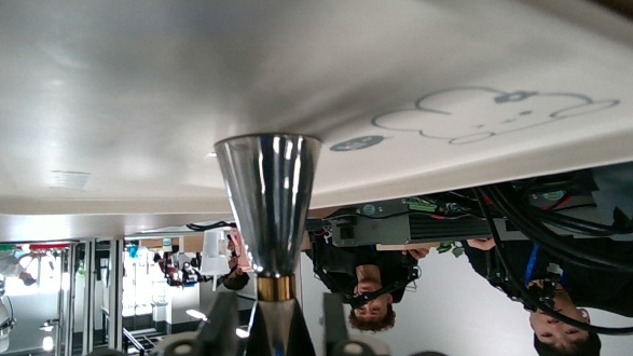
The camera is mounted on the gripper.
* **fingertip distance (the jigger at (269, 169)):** 67 mm.
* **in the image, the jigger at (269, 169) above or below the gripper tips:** Above.
